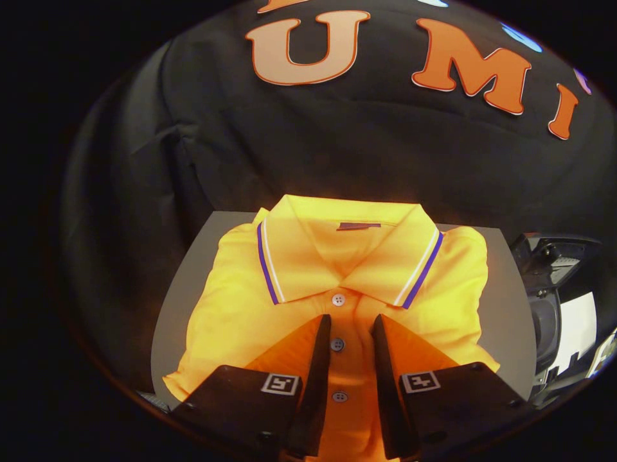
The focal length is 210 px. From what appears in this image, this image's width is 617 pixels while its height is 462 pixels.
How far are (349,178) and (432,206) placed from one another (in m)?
0.326

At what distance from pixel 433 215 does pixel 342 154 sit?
0.436 m

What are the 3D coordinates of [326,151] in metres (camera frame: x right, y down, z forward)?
(0.046, -0.276, 0.586)

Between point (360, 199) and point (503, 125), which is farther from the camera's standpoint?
point (360, 199)

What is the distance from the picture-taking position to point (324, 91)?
0.420 meters

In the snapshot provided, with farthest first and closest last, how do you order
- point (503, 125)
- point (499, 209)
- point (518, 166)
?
1. point (499, 209)
2. point (518, 166)
3. point (503, 125)

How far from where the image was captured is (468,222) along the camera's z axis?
661 millimetres

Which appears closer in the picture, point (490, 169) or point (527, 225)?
point (490, 169)

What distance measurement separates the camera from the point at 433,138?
45.0cm

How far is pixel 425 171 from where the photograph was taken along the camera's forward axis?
54.9 centimetres

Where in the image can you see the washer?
[555, 308]

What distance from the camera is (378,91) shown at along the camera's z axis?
1.264 ft

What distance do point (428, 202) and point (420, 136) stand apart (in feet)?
0.947

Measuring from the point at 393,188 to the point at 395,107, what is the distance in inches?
12.51

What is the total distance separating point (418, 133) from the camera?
45.4 cm

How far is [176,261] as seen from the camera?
620mm

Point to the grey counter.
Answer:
(504, 301)

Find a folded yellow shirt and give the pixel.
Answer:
(346, 282)

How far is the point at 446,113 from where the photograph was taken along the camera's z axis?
374 mm

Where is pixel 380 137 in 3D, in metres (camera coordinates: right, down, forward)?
(0.188, -0.305, 0.501)
